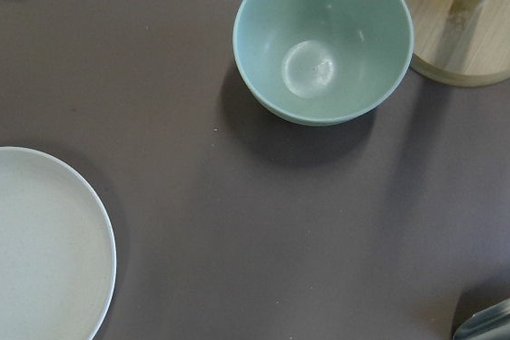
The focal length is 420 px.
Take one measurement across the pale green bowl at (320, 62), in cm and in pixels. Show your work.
Physical size: about 12.9 cm
Opposite edges: (236, 62), (409, 62)
Size in pixels = 409 - 236 = 173 px
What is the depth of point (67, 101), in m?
0.38
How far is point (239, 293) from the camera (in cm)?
35.1
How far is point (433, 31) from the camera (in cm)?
35.8
